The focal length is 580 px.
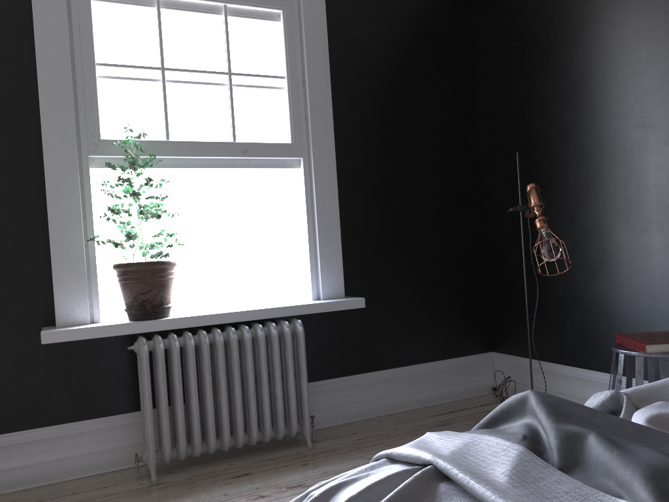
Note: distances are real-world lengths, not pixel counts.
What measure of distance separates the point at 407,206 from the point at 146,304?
6.91 ft

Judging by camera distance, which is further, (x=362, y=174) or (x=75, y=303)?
(x=362, y=174)

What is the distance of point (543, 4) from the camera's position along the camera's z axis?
13.4 feet

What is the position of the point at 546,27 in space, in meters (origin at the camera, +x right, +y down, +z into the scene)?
(1.49, -1.65, 4.06)

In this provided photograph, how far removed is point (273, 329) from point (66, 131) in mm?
1678

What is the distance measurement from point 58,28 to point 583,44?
10.7 ft

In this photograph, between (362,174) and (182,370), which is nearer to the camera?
(182,370)

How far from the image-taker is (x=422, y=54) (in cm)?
455

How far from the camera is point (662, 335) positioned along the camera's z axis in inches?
113

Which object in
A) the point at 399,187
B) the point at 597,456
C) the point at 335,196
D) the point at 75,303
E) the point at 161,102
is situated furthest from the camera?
the point at 399,187

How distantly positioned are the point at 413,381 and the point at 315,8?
281cm

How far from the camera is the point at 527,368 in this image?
4.42 m

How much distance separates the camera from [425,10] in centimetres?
457

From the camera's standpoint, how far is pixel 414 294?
4.49 m

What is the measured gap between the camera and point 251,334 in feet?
11.9

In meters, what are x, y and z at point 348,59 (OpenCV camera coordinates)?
(0.10, -1.50, 4.28)

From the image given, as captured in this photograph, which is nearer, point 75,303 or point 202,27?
point 75,303

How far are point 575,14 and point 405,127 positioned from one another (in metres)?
1.37

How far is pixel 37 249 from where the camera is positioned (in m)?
3.40

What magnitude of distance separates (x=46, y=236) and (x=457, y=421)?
292cm

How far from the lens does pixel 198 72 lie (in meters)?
3.72

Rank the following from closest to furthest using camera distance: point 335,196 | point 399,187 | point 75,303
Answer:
point 75,303
point 335,196
point 399,187

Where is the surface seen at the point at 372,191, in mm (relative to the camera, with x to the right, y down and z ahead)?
(282, -535, 4345)
